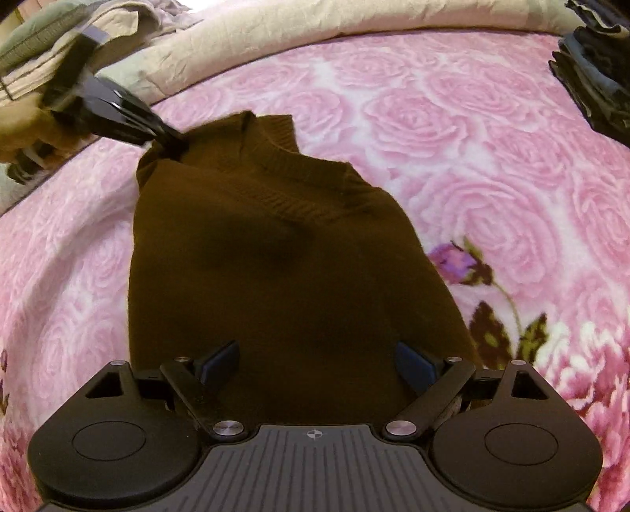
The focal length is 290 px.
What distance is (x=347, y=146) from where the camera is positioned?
27.6 cm

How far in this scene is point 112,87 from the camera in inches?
8.81

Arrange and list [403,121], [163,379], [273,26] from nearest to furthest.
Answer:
1. [163,379]
2. [403,121]
3. [273,26]

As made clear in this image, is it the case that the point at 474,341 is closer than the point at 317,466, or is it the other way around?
the point at 317,466

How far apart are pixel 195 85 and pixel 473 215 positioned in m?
0.53

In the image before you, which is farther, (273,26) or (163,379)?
(273,26)

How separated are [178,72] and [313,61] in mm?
257

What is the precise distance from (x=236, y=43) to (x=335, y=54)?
18.3 cm

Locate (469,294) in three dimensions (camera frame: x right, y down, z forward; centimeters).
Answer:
(10.7, 1.4, 18.8)

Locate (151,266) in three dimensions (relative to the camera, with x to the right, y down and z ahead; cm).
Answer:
(-13.3, -0.6, 20.4)

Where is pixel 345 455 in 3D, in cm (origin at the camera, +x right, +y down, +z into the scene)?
(0.5, 3.6, 4.9)

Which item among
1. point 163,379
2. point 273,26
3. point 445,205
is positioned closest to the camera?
point 163,379

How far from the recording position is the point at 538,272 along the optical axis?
0.596ft

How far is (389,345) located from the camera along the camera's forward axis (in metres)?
0.15

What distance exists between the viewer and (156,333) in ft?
0.51

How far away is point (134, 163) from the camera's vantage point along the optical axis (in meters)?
0.35

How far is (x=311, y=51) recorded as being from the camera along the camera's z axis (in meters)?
0.41

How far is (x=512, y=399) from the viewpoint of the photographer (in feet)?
0.20

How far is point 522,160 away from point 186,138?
376 millimetres

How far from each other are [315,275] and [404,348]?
0.09 m

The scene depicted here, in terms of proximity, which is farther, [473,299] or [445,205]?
[445,205]

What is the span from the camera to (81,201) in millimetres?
350

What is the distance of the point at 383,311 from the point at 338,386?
0.05 metres
